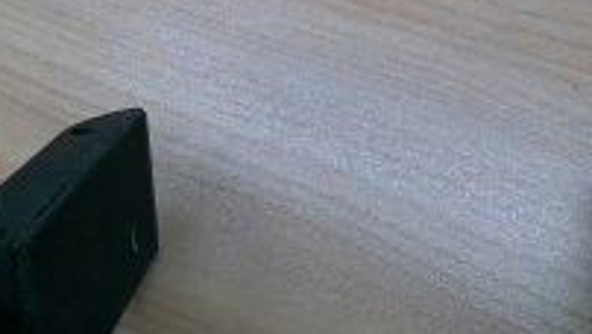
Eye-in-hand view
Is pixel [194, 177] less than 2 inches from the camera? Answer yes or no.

no

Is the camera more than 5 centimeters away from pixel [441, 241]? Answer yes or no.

yes

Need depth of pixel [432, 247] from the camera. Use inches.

4.1 inches

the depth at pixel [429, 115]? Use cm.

11.3 centimeters

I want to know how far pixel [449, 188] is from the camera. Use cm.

10.7 centimeters

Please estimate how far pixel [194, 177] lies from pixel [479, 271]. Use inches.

2.0 inches

